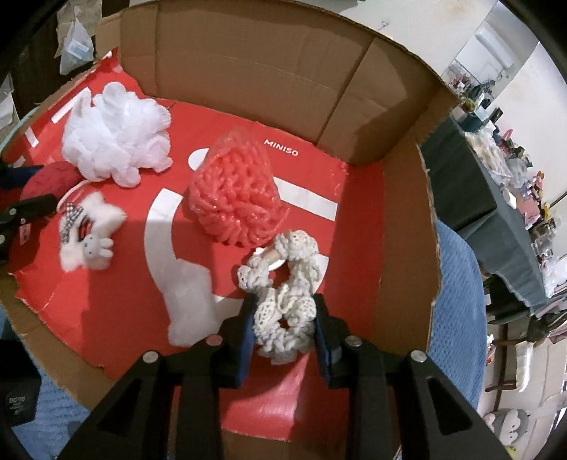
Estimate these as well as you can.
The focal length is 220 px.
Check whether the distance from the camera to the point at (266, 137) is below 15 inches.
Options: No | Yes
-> Yes
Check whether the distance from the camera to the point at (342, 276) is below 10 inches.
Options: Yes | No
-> Yes
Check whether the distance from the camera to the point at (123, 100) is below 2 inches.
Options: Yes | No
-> No
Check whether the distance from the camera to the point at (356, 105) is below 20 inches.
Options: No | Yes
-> Yes
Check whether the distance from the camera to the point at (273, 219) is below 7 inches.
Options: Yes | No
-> Yes
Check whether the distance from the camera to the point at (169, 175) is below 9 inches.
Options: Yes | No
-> Yes
